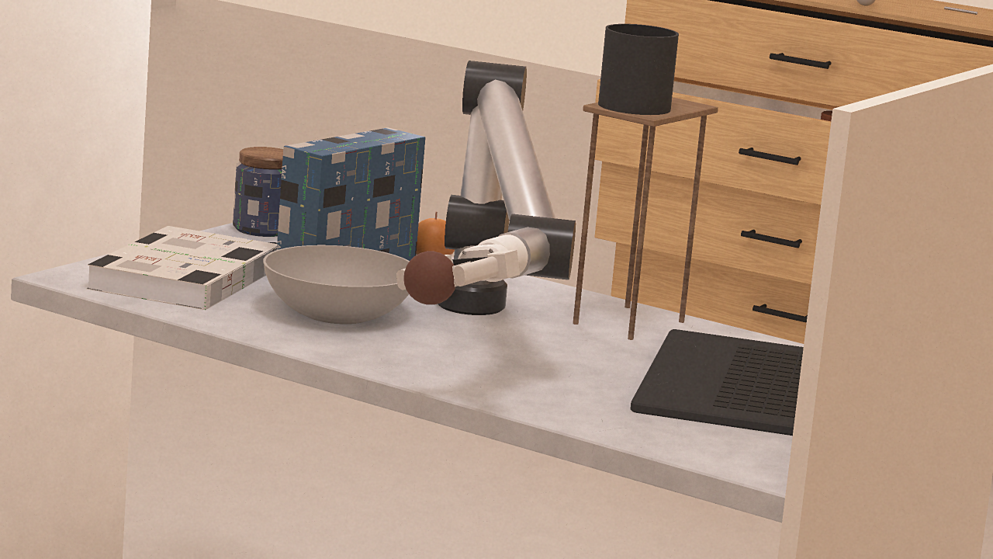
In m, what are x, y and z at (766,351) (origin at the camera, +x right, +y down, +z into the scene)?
(0.327, 0.087, 3.104)

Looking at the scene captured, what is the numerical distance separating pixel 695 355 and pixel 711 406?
19.8 cm

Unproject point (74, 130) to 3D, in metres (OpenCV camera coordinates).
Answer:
(-0.593, -0.209, 3.600)

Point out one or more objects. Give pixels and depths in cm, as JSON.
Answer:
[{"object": "jar", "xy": [257, 191], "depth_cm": 345.5}, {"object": "book", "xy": [181, 267], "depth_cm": 317.2}]

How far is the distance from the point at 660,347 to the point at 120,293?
0.665 meters

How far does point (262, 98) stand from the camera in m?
7.511

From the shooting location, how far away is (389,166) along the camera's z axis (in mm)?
3307

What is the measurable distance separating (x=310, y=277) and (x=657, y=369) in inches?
18.91

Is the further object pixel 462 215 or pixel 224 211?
pixel 224 211

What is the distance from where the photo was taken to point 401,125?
7.319 meters

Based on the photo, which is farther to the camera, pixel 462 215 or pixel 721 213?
pixel 721 213

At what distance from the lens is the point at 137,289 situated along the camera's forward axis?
10.291 feet

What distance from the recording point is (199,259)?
321.4 centimetres

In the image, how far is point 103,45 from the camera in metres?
3.614

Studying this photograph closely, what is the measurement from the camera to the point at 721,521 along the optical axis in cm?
437.6

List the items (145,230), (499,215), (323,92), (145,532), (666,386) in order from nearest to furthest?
1. (666,386)
2. (499,215)
3. (145,532)
4. (145,230)
5. (323,92)

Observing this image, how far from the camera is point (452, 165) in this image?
22.536ft

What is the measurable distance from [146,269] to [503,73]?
19.94 inches
